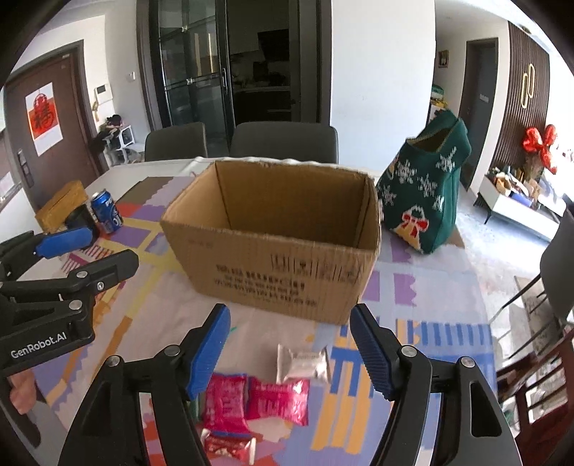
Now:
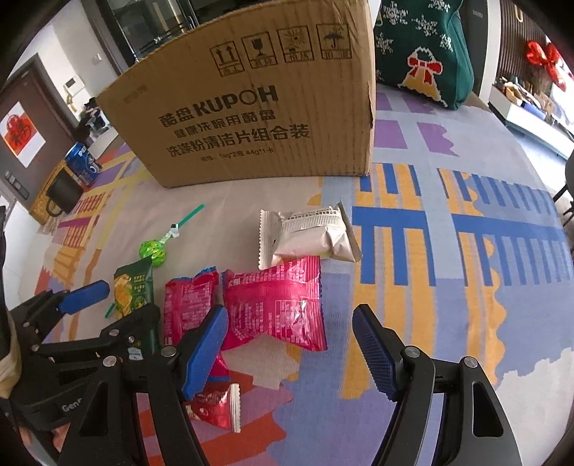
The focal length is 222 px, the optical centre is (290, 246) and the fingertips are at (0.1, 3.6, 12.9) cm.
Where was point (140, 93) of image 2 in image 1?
[206, 245]
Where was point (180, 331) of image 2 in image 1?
[221, 408]
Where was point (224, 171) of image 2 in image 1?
[251, 302]
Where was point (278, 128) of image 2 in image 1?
[298, 299]
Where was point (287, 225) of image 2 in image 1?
[294, 362]
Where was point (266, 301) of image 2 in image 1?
[278, 399]
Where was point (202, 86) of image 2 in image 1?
[257, 266]
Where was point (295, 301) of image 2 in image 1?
[294, 400]
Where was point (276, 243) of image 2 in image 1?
[286, 370]
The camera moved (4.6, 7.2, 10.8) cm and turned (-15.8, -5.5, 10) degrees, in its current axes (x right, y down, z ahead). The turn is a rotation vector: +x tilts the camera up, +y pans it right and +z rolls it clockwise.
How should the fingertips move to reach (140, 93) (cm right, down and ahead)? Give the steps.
In image 1: (206, 245)
Lens distortion: too large to triangulate
Estimated depth: about 11.0 cm
Right of the camera: about -11.7 cm
Down from the camera: about -12.0 cm
From the fingertips = (right, down, depth) - fingertips = (-11.7, -12.0, 11.0) - (0.1, 3.6, 12.9) = (-11.8, -15.6, -1.9) cm
Is that point where the fingertips would close? no
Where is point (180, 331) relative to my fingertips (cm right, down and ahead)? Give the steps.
In image 1: (221, 408)
Lens distortion: significant, but it mostly cancels in the depth
Corrected for the turn = (221, 408) rotated by (15.8, 5.5, -10) degrees = (271, 332)
Disparity in x = 271 - 180 = 91 px
Pixels from centre = 271 - 290 = -19 px
Depth = (focal length * move right - pixels from centre * move ahead) / disparity = (222 * 4.6 - (-19) * 10.8) / 91 = (1021.2 - (-205.2)) / 91 = 1226.4 / 91 = 13.5 cm
Right of the camera: about -7.9 cm
Down from the camera: about 5.9 cm
From the fingertips = (right, down, depth) - fingertips = (-7.9, 5.9, 13.5) - (0.1, 3.6, 12.9) = (-8.0, 2.3, 0.6) cm
Is that point where the fingertips would close? no
